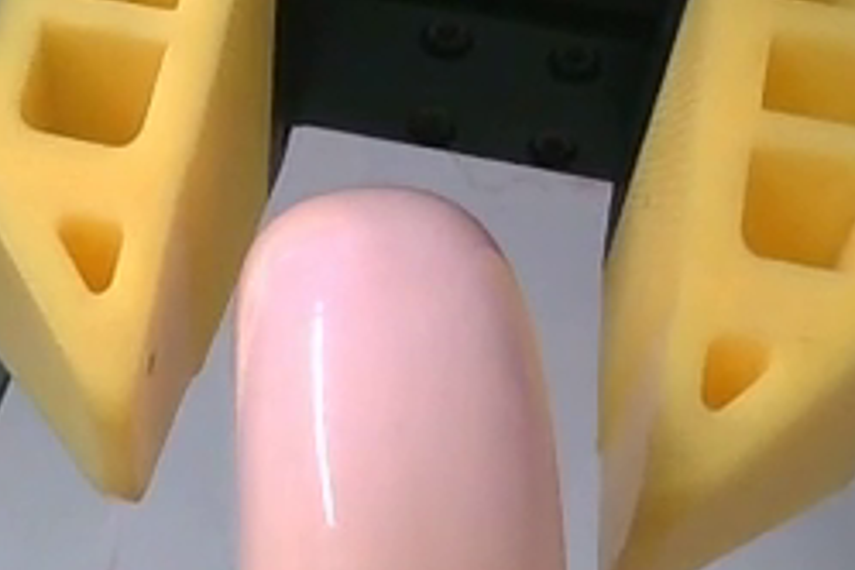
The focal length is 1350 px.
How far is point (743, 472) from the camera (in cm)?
10.2
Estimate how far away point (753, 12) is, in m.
0.115
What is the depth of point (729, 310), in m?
0.103
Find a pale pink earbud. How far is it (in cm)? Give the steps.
Location: (400, 530)
Opposite edges: (240, 550), (560, 540)
Size in pixels = sqrt((560 - 240)^2 + (550 - 540)^2) = 320 px
Real size ≈ 1.9 cm
Distance from the camera = focal length * real size / size in pixels = 1350 * 1.9 / 320 = 8.0 cm
